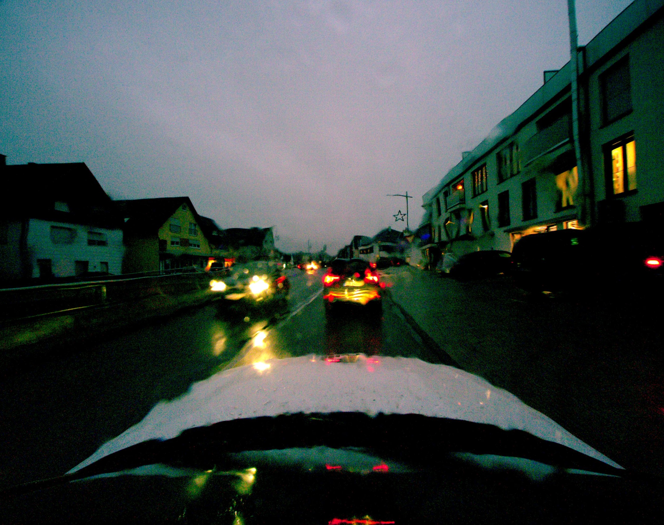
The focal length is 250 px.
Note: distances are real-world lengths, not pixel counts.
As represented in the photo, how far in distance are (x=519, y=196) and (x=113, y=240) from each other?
132ft

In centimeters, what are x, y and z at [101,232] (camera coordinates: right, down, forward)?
(-2618, -311, 2766)

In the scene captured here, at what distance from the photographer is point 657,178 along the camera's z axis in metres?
9.07

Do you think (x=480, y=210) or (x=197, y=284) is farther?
(x=480, y=210)

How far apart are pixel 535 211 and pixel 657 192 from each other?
20.5 feet

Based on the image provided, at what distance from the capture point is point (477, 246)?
21.7 metres

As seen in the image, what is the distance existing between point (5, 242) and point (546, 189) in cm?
4115

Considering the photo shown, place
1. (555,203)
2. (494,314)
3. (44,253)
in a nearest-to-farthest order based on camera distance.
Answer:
(494,314) < (555,203) < (44,253)

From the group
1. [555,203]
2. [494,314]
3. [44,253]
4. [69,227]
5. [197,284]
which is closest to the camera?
[494,314]

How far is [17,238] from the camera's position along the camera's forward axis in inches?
842

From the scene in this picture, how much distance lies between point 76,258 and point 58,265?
5.72 feet

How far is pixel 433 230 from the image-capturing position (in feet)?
106

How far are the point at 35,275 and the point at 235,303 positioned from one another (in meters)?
26.7

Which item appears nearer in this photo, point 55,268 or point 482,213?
point 482,213

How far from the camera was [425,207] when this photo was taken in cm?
3643

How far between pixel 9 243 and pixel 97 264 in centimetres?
643

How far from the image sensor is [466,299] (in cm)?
839

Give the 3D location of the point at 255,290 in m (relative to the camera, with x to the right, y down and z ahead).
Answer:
(-2.67, 0.96, 8.20)

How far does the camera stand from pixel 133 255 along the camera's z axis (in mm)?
34006

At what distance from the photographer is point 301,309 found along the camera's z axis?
8.07 meters

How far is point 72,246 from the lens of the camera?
81.0 ft

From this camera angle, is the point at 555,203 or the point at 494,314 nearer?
the point at 494,314

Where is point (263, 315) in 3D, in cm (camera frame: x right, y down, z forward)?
(-225, 166, 761)
